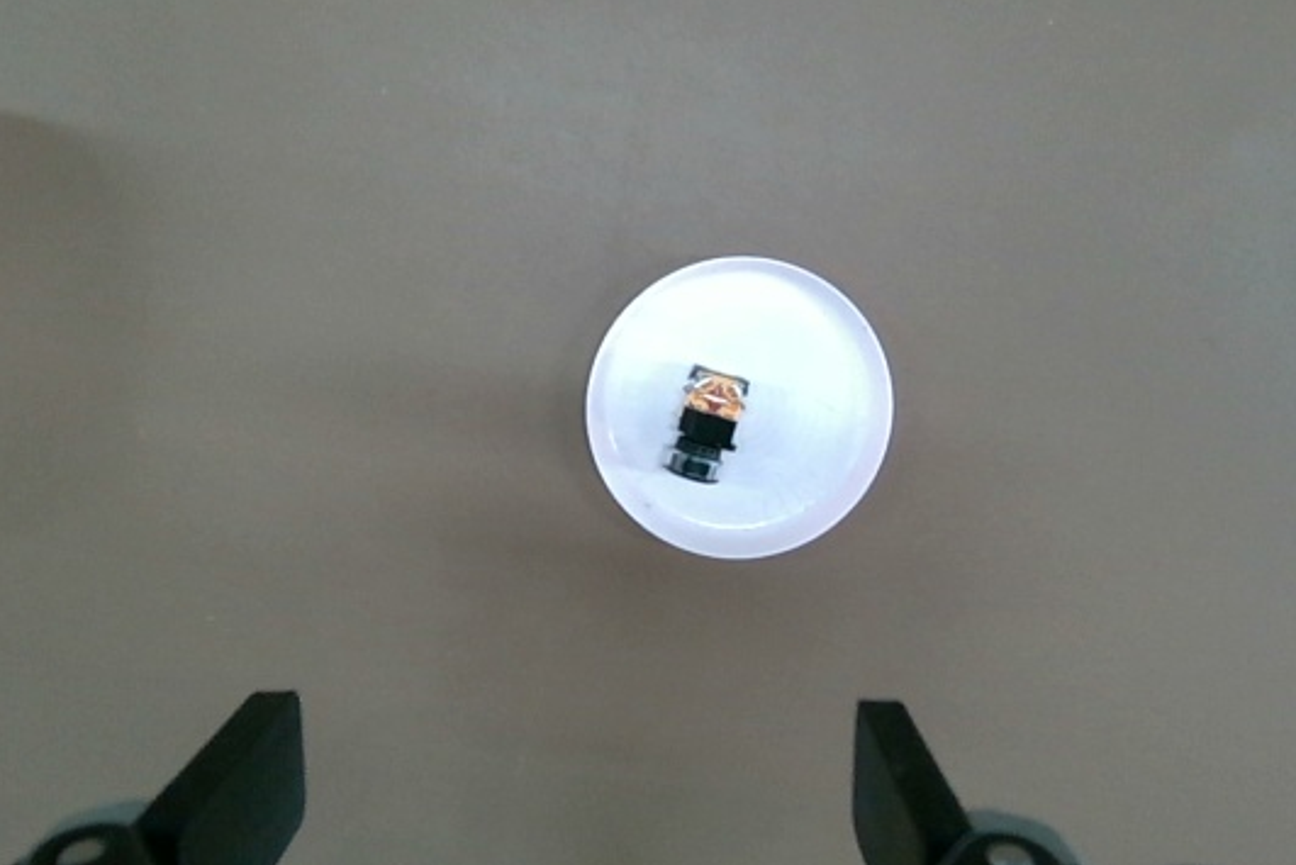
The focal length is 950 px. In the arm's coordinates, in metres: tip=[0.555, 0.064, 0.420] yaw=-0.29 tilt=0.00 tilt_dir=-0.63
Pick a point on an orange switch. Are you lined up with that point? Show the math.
Orange switch: pixel (710, 420)
Spot straight below the gripper: (622, 395)
Offset right in the image ≈ 0.052 m
Offset up in the image ≈ -0.011 m
Image right, in the arm's axes = (cos(yaw), sin(yaw)) = (cos(-0.29), sin(-0.29)) = (0.958, -0.286)
Image up, in the arm's axes = (-sin(yaw), cos(yaw)) = (0.286, 0.958)
Move = offset right × image right + offset up × image up = 0.052 × (0.958, -0.286) + (-0.011) × (0.286, 0.958) = (0.047, -0.025) m
Goal = tip + move = (0.555, 0.064) + (0.047, -0.025) = (0.602, 0.039) m
Distance to move = √(0.047² + (-0.025)²) = 0.053 m
Lined up (within 0.02 m)? 0.053 ≥ 0.02, so no
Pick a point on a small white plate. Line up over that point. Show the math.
Small white plate: pixel (827, 403)
Spot straight below the gripper: (622, 395)
Offset right in the image ≈ 0.127 m
Offset up in the image ≈ -0.005 m
Image right, in the arm's axes = (cos(yaw), sin(yaw)) = (cos(-0.29), sin(-0.29)) = (0.958, -0.286)
Image up, in the arm's axes = (-sin(yaw), cos(yaw)) = (0.286, 0.958)
Move = offset right × image right + offset up × image up = 0.127 × (0.958, -0.286) + (-0.005) × (0.286, 0.958) = (0.120, -0.041) m
Goal = tip + move = (0.555, 0.064) + (0.120, -0.041) = (0.675, 0.023) m
Distance to move = √(0.120² + (-0.041)²) = 0.127 m
Lined up before moving (within 0.02 m)? 0.127 ≥ 0.02, so no
